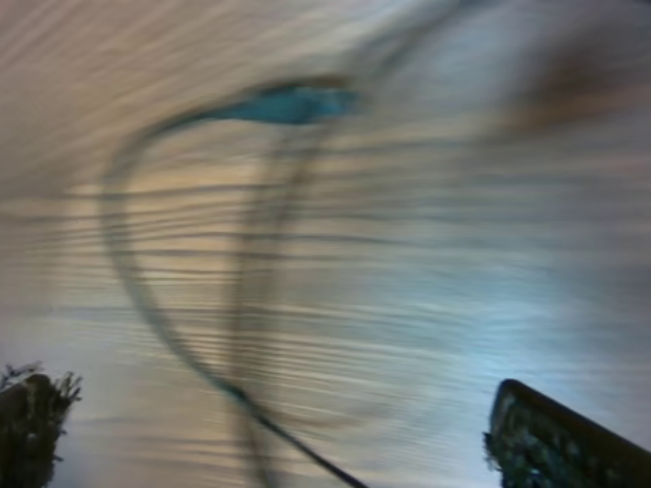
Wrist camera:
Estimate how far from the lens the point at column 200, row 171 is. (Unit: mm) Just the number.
183
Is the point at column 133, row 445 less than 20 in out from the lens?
Yep.
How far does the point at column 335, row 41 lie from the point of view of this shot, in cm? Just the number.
14.3
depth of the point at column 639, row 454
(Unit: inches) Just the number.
2.7
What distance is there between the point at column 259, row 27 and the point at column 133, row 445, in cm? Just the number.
29.7
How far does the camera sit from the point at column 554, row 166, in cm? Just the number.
13.9
